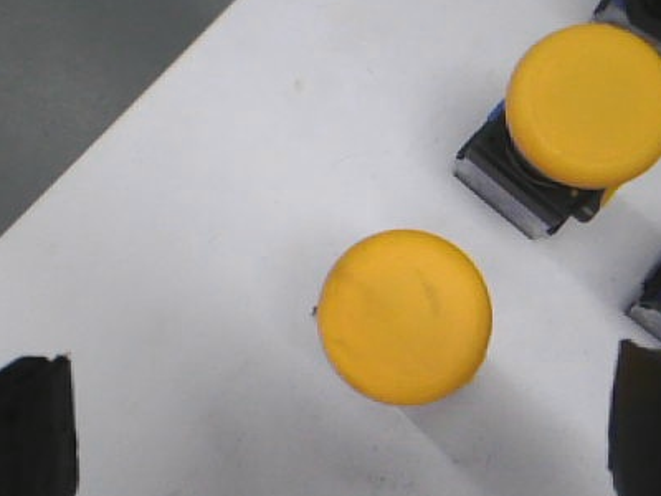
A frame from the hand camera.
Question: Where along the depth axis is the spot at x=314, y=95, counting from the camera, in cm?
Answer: The camera is 26.0 cm from the spot at x=314, y=95.

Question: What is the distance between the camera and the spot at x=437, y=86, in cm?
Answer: The depth is 26.0 cm.

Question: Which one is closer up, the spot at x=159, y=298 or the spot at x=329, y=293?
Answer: The nearer one is the spot at x=329, y=293.

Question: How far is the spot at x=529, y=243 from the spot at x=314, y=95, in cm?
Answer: roughly 8.3 cm

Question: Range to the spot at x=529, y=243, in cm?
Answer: About 25.2 cm from the camera.

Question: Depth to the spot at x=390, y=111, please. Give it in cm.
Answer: Maybe 25.9 cm.

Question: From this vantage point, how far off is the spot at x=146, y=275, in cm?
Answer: Roughly 25.2 cm from the viewpoint.

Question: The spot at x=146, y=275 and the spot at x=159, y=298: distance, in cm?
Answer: Best guess: 0.8 cm.

